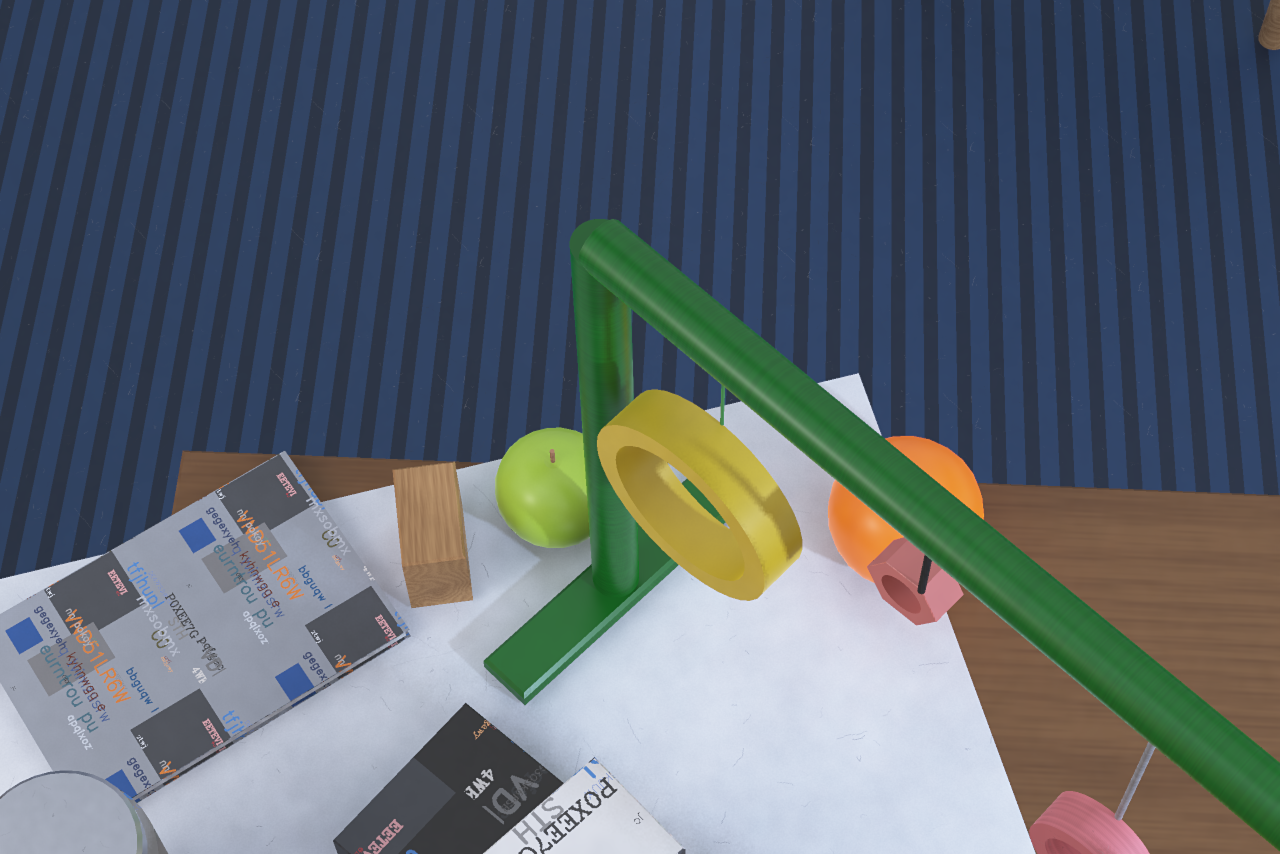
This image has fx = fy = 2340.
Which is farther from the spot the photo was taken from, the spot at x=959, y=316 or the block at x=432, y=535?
spot at x=959, y=316
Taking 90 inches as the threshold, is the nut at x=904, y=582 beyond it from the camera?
No
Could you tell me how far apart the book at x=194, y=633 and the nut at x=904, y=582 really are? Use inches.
16.8
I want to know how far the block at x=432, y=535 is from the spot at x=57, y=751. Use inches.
8.5
